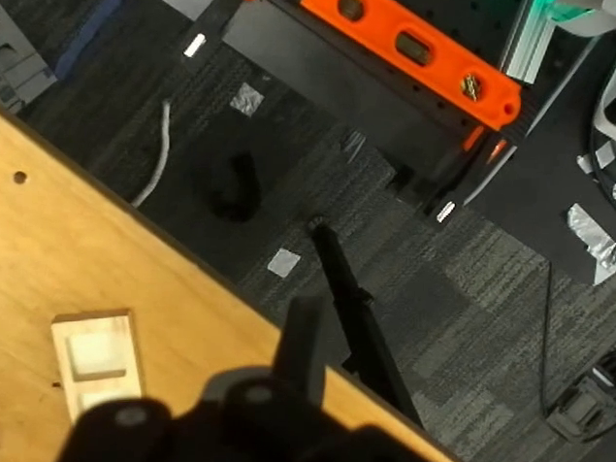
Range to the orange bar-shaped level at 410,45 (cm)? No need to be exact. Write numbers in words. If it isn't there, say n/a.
Fifty-four centimetres.
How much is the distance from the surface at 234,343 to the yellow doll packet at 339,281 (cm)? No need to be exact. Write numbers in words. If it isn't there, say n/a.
n/a
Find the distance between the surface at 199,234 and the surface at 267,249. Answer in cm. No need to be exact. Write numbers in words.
Fourteen centimetres.
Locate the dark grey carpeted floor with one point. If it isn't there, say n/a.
478,275
